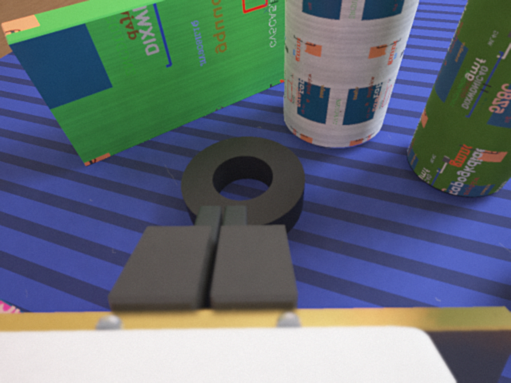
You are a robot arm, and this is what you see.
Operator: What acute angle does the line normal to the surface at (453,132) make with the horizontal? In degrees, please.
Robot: 0
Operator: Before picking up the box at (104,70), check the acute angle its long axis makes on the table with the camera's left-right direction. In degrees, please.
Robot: 34
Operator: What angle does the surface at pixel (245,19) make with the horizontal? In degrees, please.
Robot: 90
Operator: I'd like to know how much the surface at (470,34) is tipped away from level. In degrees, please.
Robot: 90
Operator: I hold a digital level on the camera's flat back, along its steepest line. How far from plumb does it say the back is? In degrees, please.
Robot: 49
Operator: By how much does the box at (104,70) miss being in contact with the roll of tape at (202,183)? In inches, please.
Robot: 2.0
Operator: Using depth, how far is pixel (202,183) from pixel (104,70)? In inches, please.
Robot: 3.3
